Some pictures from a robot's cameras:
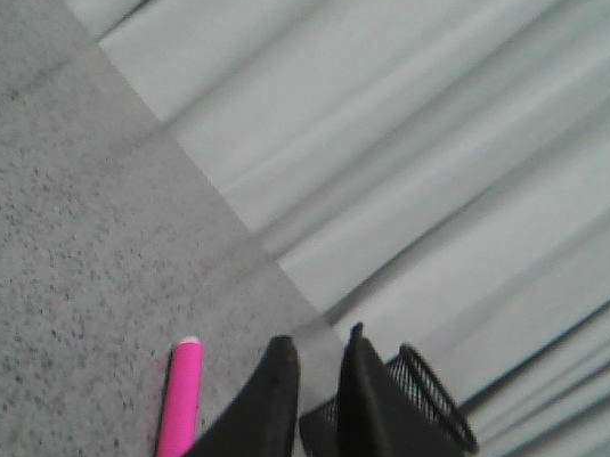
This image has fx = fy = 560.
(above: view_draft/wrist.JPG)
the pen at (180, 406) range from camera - 27.4 centimetres.
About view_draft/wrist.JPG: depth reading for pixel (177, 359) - 30.8 centimetres.
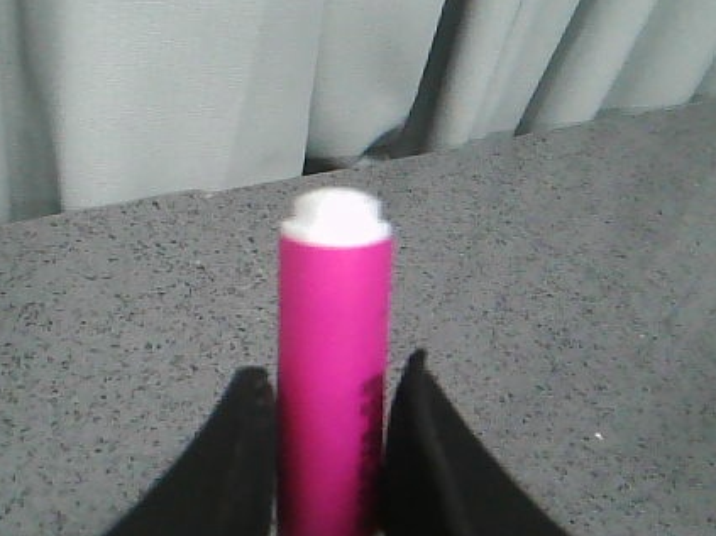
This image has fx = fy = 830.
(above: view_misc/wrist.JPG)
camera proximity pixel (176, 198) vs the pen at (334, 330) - The pen at (334, 330).
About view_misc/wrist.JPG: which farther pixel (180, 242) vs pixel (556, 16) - Pixel (556, 16).
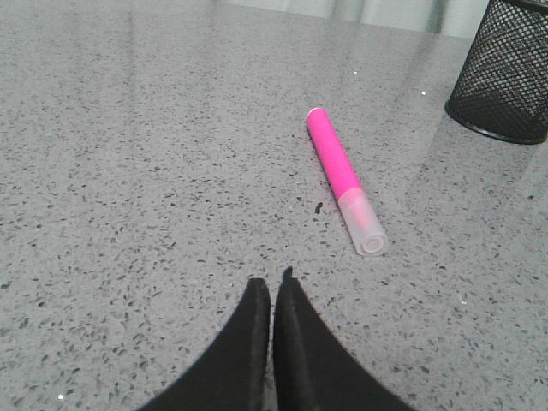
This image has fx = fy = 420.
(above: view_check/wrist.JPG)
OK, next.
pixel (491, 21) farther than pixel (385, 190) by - 6.6 centimetres.
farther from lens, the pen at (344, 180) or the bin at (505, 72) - The bin.
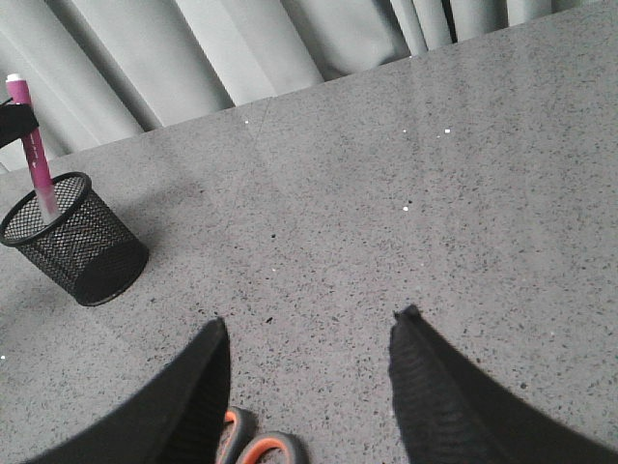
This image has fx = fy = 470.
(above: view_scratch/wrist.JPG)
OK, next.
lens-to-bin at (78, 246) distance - 41.0 centimetres.
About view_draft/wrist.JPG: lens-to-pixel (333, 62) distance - 59.9 centimetres.
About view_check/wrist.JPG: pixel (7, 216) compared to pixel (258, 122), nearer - Pixel (7, 216).
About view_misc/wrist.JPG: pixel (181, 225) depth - 37.3 centimetres.
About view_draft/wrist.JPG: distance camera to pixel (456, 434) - 39.4 centimetres.
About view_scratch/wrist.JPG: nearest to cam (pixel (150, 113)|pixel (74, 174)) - Pixel (74, 174).
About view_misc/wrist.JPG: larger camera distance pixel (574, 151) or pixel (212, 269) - Pixel (574, 151).
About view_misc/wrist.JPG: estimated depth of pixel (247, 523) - 7.9 centimetres.
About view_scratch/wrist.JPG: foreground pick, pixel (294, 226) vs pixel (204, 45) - Pixel (294, 226).
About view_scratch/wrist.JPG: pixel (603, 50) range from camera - 43.3 centimetres.
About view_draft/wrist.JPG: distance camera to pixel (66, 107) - 41.4 centimetres.
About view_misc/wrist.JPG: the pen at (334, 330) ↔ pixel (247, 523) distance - 2.5 centimetres.
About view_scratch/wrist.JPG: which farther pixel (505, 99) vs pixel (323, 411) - Pixel (505, 99).
